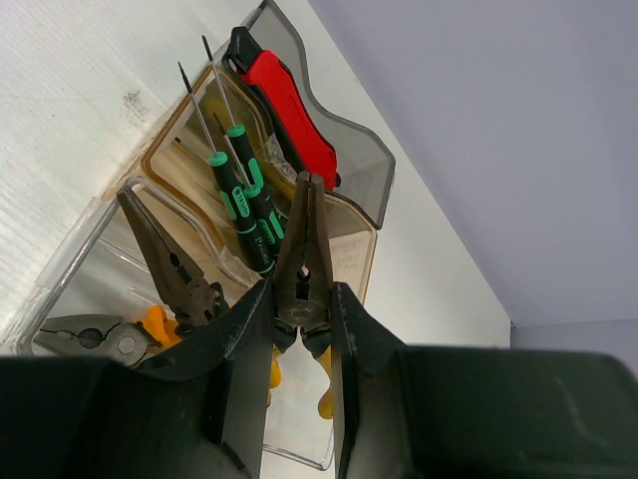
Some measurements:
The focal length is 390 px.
The camera is separated from the point at (102, 233) by 207 mm.
As far as I can tell, the point at (326, 255) is 127 mm from the camera.
From the point at (102, 233) to the point at (563, 130) it is 480 mm.
Of the point at (129, 37) and the point at (298, 355), the one in front from the camera's view is the point at (129, 37).
